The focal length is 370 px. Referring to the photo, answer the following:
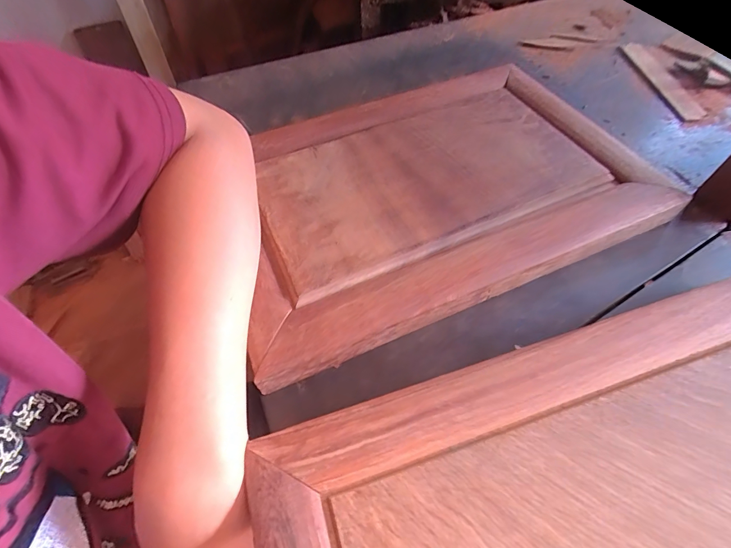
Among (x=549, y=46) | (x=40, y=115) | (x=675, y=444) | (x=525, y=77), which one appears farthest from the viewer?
(x=549, y=46)

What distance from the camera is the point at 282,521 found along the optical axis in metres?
0.186

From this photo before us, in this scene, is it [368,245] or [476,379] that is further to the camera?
[368,245]

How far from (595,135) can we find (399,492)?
0.354 meters

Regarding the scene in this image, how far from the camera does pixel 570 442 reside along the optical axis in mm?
207

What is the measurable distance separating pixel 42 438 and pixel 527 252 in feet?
1.112

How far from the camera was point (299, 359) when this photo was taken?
0.770 feet

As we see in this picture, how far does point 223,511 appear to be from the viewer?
191mm

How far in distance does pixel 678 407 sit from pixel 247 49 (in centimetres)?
135.0

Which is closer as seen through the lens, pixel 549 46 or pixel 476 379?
pixel 476 379

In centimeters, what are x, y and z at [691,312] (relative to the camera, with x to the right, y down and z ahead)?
(21.9, 2.6, 25.1)

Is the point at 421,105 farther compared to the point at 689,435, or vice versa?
the point at 421,105

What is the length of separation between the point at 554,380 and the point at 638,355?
0.197ft

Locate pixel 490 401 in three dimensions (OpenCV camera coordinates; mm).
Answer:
(73, 74, 217)

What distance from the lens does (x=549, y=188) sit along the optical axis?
312 mm

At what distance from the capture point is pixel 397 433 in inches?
8.15

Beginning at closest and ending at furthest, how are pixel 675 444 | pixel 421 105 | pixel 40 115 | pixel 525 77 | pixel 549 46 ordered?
1. pixel 40 115
2. pixel 675 444
3. pixel 421 105
4. pixel 525 77
5. pixel 549 46

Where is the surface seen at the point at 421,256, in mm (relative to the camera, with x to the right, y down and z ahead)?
(42, -13, 279)

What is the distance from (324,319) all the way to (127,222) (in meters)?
0.140

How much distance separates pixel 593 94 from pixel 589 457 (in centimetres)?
44.3

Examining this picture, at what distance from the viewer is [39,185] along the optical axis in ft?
0.631

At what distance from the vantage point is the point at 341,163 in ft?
1.088

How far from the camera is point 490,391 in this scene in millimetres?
219
